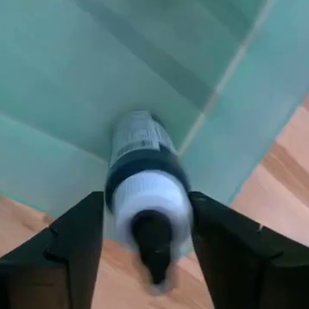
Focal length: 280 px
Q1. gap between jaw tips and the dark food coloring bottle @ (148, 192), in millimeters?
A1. 25

